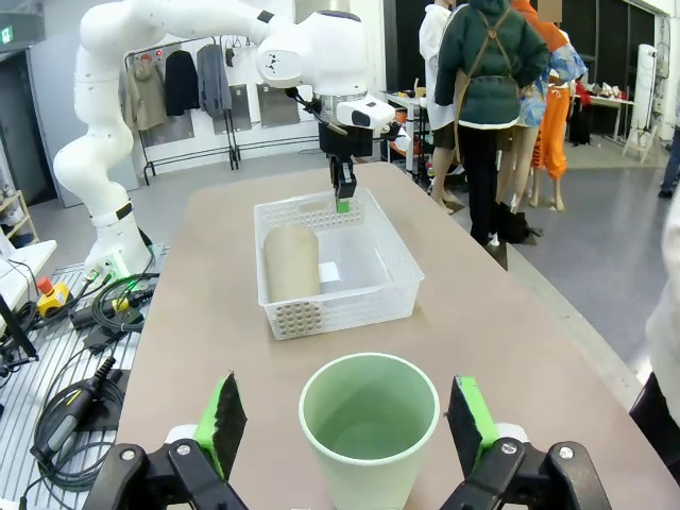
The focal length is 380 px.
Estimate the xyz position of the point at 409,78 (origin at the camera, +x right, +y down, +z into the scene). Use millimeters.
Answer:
(738, -2108, 3838)

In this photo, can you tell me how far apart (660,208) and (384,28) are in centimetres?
329.9

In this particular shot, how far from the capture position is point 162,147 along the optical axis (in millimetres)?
3534

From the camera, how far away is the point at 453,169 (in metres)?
2.784

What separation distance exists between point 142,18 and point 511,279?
796 millimetres

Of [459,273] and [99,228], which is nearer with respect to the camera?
[459,273]

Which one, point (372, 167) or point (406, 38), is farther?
point (406, 38)

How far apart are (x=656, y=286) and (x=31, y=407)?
2873 mm

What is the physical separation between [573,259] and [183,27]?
2383 mm

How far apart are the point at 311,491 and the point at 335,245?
460mm

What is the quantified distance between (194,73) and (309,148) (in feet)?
4.661

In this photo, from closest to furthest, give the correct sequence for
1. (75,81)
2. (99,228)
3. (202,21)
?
(202,21), (75,81), (99,228)

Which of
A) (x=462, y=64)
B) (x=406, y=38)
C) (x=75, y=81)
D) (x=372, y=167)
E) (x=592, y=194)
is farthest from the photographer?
(x=406, y=38)

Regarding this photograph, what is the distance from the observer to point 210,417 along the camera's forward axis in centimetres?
10.5

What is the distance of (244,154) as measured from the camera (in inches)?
147.83

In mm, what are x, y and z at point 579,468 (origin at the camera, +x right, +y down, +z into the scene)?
(57, 48, 72)

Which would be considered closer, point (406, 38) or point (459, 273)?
point (459, 273)

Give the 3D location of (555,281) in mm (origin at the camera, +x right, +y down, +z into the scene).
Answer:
(1211, 63, 1968)

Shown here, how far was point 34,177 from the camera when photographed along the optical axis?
355.0 cm

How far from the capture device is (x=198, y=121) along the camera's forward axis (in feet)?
11.452

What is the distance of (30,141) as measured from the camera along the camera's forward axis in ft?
11.115

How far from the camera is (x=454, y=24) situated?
5.074ft

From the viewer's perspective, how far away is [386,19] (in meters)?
3.447
